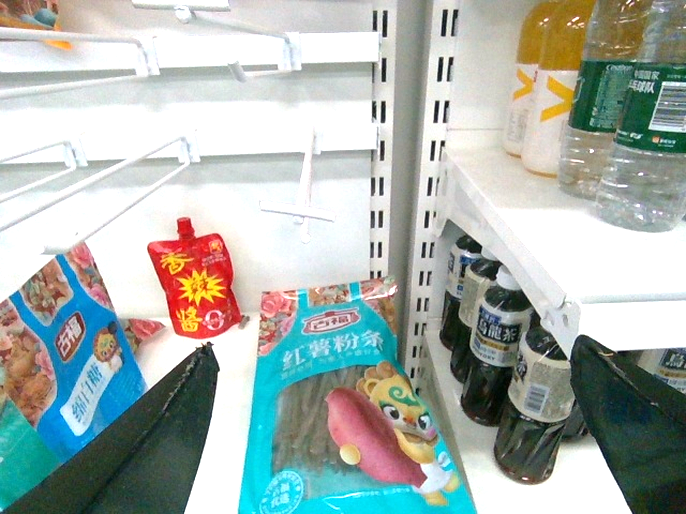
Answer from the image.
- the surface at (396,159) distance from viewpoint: 592 mm
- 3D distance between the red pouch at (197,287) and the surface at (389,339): 262 mm
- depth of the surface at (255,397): 478 mm
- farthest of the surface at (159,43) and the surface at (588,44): The surface at (159,43)
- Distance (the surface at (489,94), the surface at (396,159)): 142 mm
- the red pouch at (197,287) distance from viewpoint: 571 mm
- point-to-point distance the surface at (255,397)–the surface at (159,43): 391 mm
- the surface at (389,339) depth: 536 mm
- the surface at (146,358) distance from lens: 565 mm
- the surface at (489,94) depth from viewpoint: 527 mm
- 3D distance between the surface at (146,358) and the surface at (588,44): 598 mm
